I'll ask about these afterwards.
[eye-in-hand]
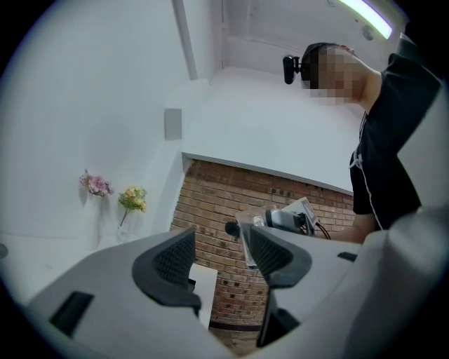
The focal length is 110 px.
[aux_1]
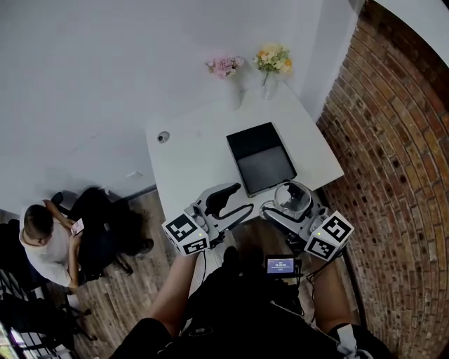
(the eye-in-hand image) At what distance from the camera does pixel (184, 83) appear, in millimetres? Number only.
704
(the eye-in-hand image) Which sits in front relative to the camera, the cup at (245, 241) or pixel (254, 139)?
cup at (245, 241)
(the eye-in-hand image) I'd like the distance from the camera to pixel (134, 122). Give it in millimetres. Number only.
430
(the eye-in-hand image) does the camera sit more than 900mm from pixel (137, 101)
no
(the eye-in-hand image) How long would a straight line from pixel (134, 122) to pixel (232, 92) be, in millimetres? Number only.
1005
